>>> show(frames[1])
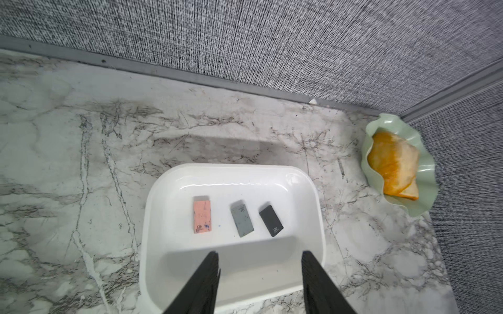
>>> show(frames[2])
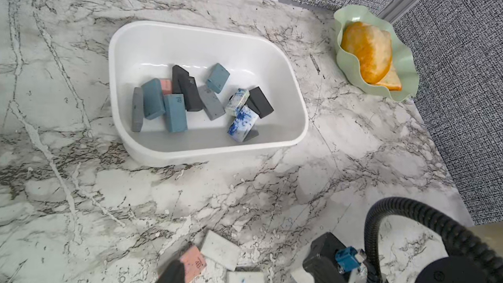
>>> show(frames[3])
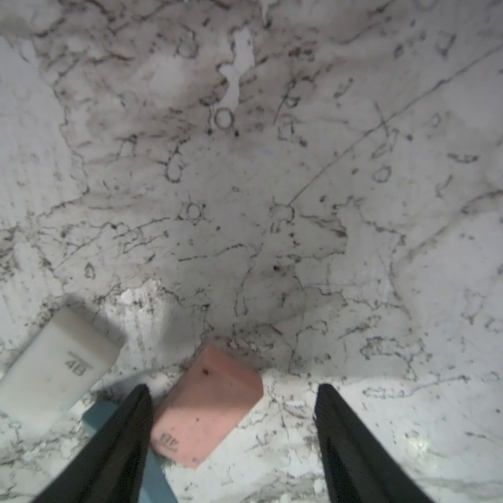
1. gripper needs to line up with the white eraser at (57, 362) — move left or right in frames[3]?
left
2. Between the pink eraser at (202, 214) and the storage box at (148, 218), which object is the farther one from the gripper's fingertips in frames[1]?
the pink eraser
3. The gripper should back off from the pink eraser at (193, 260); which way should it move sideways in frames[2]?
right
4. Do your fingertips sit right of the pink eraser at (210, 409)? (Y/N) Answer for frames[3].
Y
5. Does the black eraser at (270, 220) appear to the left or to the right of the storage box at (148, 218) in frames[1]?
right
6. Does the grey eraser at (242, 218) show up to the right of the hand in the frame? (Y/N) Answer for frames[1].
N
